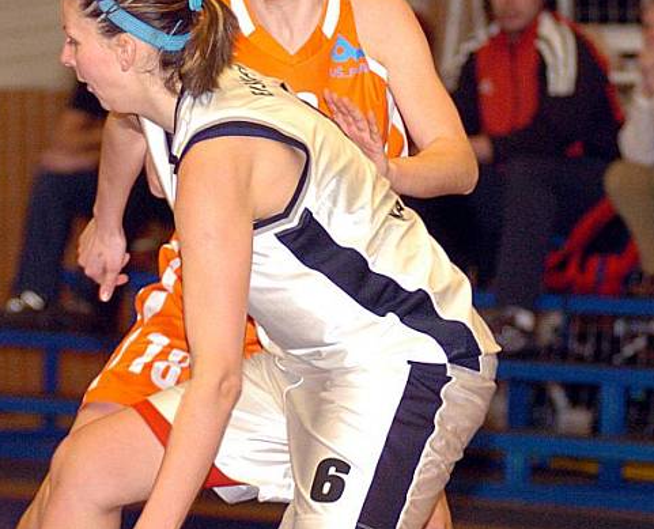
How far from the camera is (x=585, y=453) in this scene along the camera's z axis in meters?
12.8

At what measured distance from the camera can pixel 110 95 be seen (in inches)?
213

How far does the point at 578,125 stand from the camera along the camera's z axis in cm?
1366

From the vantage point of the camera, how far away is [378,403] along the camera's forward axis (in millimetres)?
5590

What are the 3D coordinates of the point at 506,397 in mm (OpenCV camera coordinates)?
(701, 521, 14016)

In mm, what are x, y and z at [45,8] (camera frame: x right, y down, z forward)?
(-1473, -1338, 18723)

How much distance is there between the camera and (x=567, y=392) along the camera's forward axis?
48.5ft

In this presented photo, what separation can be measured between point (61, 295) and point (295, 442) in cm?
1006

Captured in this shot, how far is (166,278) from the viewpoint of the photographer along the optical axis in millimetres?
6852

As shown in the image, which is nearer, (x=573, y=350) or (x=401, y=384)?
(x=401, y=384)

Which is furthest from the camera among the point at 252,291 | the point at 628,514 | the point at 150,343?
the point at 628,514

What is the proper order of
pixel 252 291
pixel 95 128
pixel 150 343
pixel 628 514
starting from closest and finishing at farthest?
pixel 252 291 → pixel 150 343 → pixel 628 514 → pixel 95 128

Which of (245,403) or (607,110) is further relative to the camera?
(607,110)

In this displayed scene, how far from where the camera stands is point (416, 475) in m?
5.62

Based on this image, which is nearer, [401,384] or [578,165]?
[401,384]

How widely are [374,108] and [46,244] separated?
826 centimetres

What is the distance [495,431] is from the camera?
1297 centimetres

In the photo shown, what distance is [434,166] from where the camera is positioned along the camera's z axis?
20.6 ft

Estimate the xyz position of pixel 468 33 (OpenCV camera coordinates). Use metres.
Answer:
(0.72, -1.17, 18.15)

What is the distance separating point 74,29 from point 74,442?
107cm

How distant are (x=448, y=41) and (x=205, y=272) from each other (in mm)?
12855

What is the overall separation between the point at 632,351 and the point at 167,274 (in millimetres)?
7709

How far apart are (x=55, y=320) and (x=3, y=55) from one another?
3856 millimetres
